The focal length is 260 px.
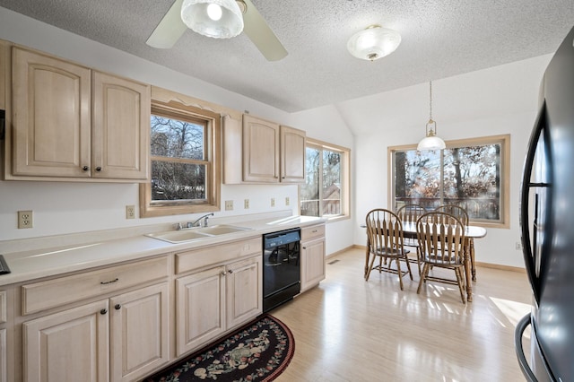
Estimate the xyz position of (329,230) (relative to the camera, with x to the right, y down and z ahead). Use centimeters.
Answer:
(78, 71, 485)

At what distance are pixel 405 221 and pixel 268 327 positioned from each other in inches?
111

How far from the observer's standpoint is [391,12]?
5.43 feet

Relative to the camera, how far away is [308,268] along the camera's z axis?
3.25 meters

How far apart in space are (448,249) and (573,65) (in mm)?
2958

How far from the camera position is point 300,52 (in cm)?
215

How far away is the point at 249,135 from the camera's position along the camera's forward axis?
2.90 meters

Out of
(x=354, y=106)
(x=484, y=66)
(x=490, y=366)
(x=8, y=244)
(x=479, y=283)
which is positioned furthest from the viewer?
(x=354, y=106)

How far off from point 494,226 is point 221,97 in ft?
15.0

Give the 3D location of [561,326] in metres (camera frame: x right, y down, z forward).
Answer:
(0.59, 0.29, 0.57)

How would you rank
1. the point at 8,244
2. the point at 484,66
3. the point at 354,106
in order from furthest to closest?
1. the point at 354,106
2. the point at 484,66
3. the point at 8,244

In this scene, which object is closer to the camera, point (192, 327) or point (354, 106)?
point (192, 327)

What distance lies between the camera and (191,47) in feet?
6.85

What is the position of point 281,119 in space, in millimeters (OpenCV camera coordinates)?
(-83, -1014, 3764)

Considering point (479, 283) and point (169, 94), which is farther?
point (479, 283)

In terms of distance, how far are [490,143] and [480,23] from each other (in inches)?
131

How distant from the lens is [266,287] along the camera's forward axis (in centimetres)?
266

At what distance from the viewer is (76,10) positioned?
5.49 ft

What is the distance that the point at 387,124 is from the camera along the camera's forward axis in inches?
200

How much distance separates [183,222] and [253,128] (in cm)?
124

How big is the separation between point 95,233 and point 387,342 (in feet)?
8.21

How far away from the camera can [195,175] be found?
280cm

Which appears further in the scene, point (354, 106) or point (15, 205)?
point (354, 106)
